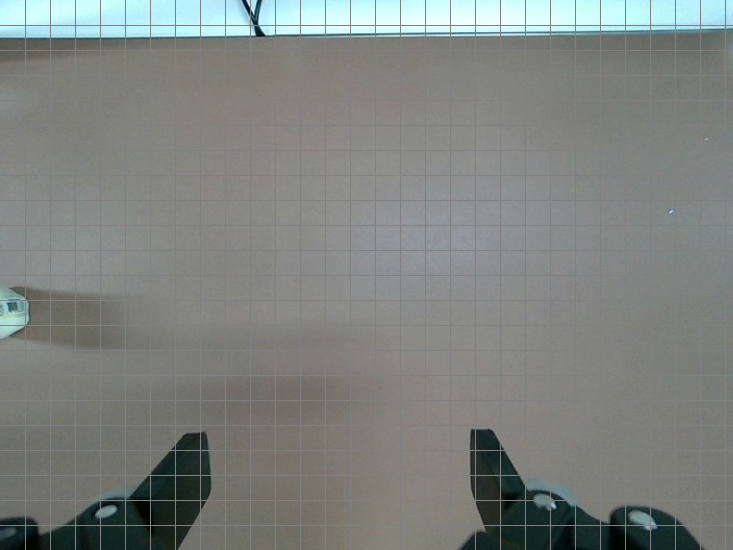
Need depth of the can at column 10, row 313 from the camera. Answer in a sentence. In this image, the depth of the can at column 10, row 313 is roughly 60.1 centimeters.
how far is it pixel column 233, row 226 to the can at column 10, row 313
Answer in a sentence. The 3D distance between pixel column 233, row 226 and the can at column 10, row 313 comes to 32.1 centimeters.
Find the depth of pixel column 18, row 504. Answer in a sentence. The camera sees pixel column 18, row 504 at a depth of 64.1 centimeters.
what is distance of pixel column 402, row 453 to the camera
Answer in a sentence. The distance between the lens and pixel column 402, row 453 is 64.9 centimeters.
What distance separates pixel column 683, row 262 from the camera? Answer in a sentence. Pixel column 683, row 262 appears at a camera distance of 65.1 centimeters.
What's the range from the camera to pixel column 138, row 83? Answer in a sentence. The range from the camera to pixel column 138, row 83 is 63.7 centimeters.
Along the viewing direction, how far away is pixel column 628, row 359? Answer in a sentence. In this image, the depth of pixel column 628, row 359 is roughly 65.3 centimeters.
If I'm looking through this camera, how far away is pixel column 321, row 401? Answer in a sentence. The range from the camera to pixel column 321, row 401 is 64.7 centimeters.
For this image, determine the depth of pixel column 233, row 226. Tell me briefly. Pixel column 233, row 226 sits 64.2 centimeters from the camera.
